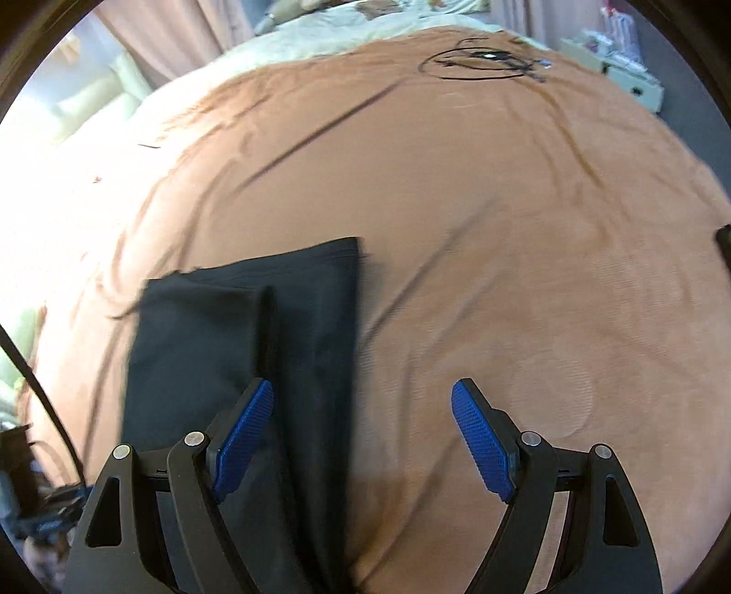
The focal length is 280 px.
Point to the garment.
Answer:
(238, 347)

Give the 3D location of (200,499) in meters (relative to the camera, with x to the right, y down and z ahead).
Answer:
(-0.040, 0.046, 0.049)

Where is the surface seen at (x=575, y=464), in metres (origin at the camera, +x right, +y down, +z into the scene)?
(0.065, 0.048, 0.060)

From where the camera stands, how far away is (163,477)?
56 mm

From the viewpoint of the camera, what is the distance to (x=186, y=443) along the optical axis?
68 millimetres

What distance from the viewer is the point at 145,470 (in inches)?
2.22

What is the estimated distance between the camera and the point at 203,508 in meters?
0.047

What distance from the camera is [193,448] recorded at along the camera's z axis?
67 millimetres

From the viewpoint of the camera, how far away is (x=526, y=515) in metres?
0.045

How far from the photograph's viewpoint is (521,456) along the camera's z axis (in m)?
0.067

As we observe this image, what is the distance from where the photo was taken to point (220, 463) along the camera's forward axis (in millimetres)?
63
